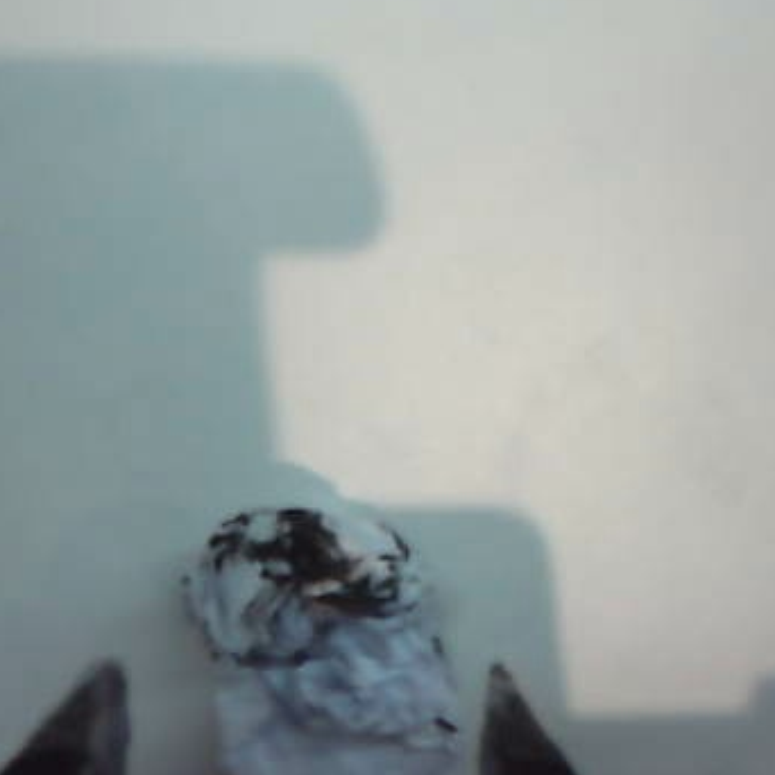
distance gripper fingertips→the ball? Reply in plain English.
The ball sits 3.3 centimetres from the gripper's fingertips.
